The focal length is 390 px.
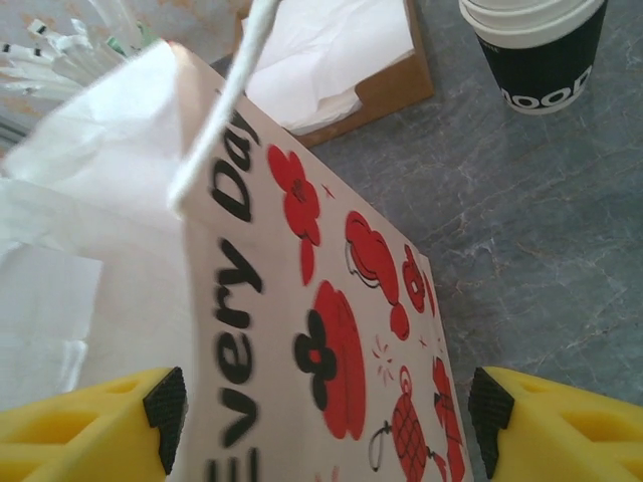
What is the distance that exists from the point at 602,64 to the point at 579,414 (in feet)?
1.101

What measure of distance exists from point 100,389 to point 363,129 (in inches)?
14.55

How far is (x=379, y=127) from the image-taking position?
0.398 metres

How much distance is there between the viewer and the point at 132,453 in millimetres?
71

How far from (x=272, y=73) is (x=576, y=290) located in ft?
1.192

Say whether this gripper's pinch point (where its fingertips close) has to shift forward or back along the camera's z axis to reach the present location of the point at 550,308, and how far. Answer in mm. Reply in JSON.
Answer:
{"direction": "forward", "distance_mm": 179}

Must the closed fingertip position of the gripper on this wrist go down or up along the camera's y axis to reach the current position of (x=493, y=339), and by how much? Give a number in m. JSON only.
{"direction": "down", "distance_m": 0.039}

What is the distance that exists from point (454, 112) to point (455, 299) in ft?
0.563

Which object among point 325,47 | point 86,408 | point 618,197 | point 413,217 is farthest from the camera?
point 325,47

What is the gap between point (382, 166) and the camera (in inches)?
15.02

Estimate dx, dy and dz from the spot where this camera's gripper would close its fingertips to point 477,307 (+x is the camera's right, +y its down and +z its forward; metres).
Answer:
(0.115, 0.018, 0.204)

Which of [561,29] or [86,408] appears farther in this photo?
[561,29]

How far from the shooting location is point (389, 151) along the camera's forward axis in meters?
0.383

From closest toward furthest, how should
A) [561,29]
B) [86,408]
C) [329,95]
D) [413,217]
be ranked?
[86,408] < [561,29] < [413,217] < [329,95]

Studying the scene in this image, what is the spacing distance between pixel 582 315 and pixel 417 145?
0.196 m

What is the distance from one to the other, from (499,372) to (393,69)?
1.036 ft

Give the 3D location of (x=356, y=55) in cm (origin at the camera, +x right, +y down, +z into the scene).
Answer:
(2.9, -17.4, 37.4)

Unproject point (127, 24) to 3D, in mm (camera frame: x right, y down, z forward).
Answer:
(-183, -197, 358)

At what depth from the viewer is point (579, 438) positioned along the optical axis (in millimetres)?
60

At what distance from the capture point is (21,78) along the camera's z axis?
383 millimetres

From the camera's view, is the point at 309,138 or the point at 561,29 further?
the point at 309,138

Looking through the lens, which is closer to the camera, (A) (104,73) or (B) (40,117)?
(A) (104,73)

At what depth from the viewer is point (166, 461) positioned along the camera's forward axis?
8.4cm

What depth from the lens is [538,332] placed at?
27.2cm

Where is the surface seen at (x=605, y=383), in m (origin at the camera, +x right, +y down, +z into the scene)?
(0.176, 0.092, 0.245)

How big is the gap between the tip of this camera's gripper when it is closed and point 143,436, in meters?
0.040

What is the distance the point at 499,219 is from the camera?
1.013 ft
